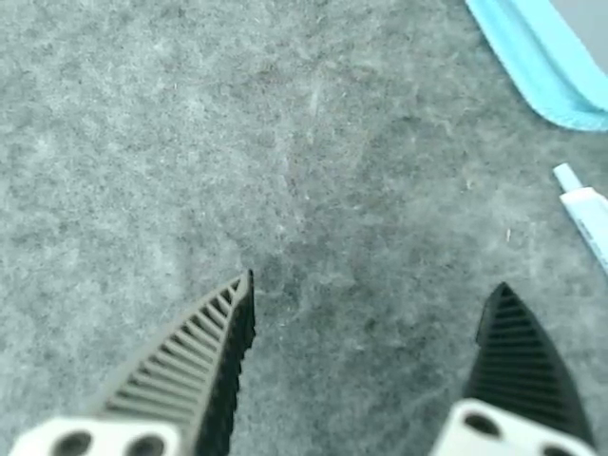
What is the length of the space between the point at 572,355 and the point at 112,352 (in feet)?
0.497

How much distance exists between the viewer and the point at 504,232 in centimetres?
14.8

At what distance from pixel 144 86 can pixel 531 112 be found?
0.138 meters

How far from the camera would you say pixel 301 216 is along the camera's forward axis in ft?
0.486

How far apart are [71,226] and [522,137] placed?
159 mm

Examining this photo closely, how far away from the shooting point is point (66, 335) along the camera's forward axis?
0.468 feet

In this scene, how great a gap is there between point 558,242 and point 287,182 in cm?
9.5

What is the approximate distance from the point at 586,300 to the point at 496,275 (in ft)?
0.104

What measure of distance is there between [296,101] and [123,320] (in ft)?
0.313

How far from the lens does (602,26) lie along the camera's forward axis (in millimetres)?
158

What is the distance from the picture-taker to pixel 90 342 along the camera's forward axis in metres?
0.142

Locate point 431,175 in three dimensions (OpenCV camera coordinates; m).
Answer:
(0.047, -0.018, 0.150)

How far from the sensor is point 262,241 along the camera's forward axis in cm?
14.7

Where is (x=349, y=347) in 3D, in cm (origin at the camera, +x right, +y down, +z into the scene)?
(1.7, 4.0, 14.3)

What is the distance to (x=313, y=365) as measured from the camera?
0.142m

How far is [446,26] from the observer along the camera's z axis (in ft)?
0.520

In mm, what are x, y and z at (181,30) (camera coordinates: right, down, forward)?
(-42, -71, 157)

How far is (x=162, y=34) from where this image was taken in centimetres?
15.7
